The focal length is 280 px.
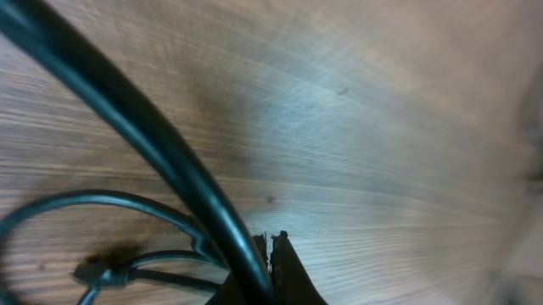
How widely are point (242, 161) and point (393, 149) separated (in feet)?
0.431

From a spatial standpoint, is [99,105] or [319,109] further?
[319,109]

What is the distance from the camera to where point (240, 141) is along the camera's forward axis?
0.147 metres

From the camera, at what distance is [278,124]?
6.08 inches

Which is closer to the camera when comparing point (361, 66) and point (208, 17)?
point (208, 17)

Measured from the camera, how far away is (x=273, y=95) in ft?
0.475

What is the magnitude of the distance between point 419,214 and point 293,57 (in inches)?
9.52

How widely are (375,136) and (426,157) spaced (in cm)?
8.3

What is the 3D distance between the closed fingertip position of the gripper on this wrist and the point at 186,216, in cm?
6.2

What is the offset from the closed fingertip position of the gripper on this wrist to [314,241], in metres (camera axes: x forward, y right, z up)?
(0.123, 0.035, -0.037)

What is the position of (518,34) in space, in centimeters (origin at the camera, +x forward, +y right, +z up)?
(24.0, 21.7, 10.5)

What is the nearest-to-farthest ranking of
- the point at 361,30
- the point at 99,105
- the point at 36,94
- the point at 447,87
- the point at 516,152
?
the point at 99,105 → the point at 36,94 → the point at 361,30 → the point at 447,87 → the point at 516,152

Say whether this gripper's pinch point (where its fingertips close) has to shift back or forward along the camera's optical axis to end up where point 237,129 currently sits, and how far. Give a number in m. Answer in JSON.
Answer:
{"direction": "forward", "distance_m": 0.047}

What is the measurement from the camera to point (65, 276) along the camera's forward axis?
13.0 centimetres

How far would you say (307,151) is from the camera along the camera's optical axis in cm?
17.4

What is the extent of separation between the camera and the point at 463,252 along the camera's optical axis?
430 millimetres

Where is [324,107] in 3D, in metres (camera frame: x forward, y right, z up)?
(0.165, 0.031, 0.028)

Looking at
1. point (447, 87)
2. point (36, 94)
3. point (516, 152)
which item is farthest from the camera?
point (516, 152)

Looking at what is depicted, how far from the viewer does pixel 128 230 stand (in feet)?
0.447

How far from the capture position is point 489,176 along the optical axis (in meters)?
0.349

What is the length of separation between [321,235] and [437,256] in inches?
10.26

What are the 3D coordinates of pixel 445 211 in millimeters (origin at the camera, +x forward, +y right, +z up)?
(324, 205, -69)

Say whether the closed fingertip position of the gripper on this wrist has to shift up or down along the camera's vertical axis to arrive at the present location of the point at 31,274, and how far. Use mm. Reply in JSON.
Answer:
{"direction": "down", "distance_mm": 20}

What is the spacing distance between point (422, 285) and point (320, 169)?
0.334 metres

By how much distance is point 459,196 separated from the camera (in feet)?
1.072

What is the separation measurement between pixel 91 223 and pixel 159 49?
0.085m

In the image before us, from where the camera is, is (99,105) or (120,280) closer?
(99,105)
